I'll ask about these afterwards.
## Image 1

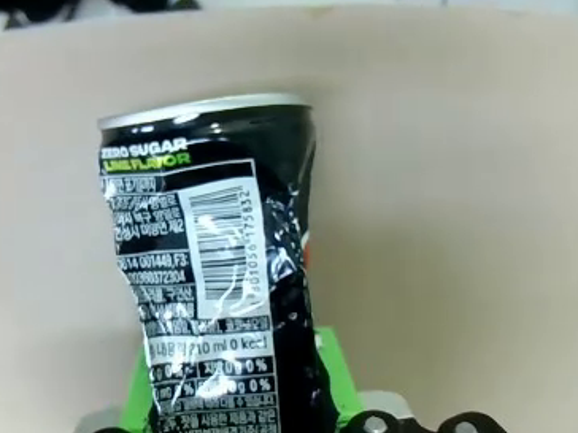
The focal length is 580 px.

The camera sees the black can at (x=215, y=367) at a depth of 11.1 cm.
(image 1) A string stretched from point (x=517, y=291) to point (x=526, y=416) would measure 3.5 cm.
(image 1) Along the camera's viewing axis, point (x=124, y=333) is 13.5 cm out.
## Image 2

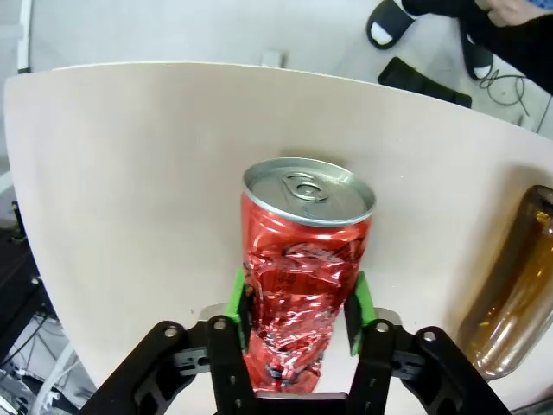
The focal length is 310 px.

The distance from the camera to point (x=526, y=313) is 14.2 cm.
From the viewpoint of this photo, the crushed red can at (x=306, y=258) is 10.6 cm away.
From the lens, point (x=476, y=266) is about 16.3 cm away.
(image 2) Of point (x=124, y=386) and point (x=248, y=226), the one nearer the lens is point (x=124, y=386).
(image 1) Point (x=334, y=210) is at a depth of 13.3 cm.
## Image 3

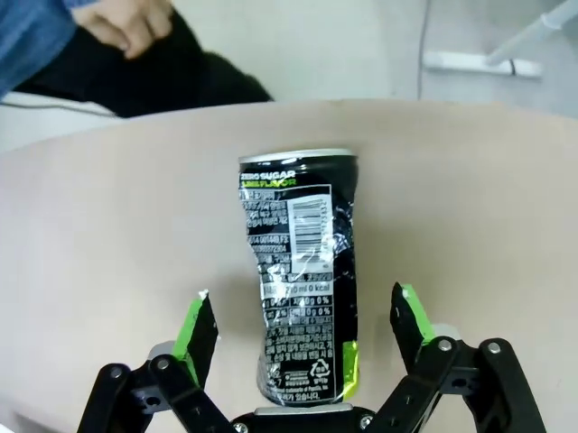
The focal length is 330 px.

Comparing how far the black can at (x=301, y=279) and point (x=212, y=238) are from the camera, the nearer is the black can at (x=301, y=279).
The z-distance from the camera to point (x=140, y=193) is 14.0 cm.
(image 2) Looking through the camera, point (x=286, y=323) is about 11.8 cm away.
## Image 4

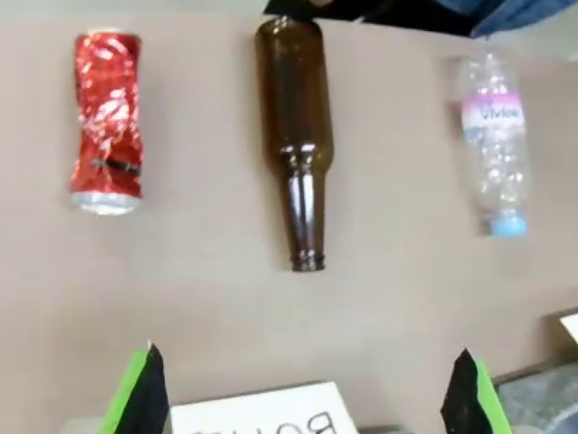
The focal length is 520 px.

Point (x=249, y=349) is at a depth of 37.6 cm.
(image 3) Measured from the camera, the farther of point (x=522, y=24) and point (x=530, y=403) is point (x=522, y=24).
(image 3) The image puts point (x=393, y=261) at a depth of 13.4 cm.
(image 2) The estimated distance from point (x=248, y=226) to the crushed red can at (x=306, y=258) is 2.3 cm.
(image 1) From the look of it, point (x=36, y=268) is 13.1 cm from the camera.
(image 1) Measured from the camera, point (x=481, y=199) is 13.3 cm away.
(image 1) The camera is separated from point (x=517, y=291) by 13.5 cm.
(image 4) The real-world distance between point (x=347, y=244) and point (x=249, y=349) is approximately 11.8 cm.
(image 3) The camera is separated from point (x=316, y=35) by 84.4 cm.
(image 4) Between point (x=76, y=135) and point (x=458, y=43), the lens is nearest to point (x=76, y=135).
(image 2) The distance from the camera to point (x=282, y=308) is 11.5 cm.
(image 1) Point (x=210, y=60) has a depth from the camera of 12.9 cm.
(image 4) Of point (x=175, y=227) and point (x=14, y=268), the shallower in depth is point (x=14, y=268).
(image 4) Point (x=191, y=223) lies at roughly 37.1 cm from the camera.
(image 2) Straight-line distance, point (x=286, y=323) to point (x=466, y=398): 7.3 cm.
